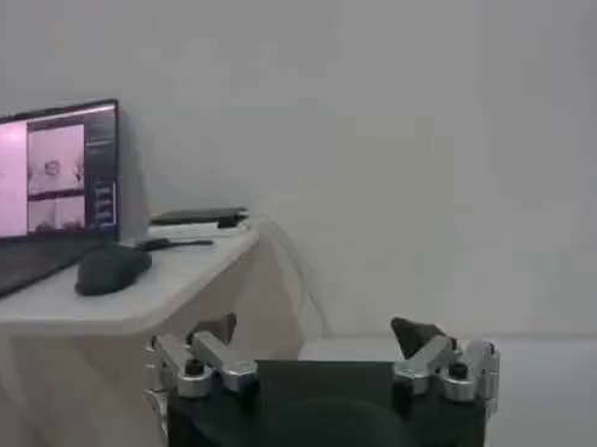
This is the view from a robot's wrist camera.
Input: Under 70 centimetres from the camera, the point at (x=575, y=61)? Answer yes or no.
Output: yes
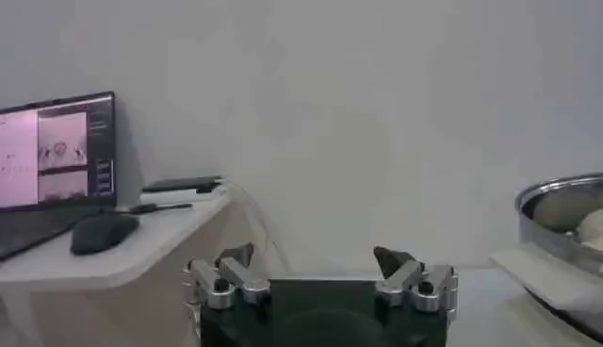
Input: Under 100 centimetres from the camera, the point at (x=279, y=257)? Answer yes or no.
Output: yes
